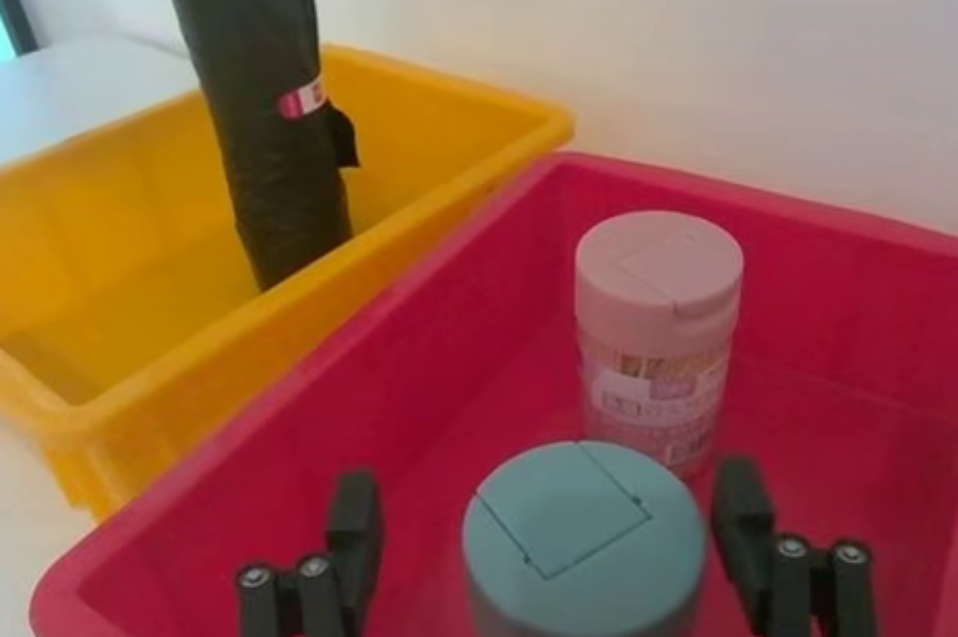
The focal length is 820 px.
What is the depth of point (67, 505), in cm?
28.0
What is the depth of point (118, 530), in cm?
18.4
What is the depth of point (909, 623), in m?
0.231
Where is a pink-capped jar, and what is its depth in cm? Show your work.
Position in the image: (661, 274)
Opposite edges: (580, 331), (730, 351)
Apparent span = √((730 − 580)² + (351 − 331)²) = 151 px
Actual span ≈ 4.5 cm
Distance = focal length × actual span / apparent span = 820 × 4.5 / 151 = 24.4 cm
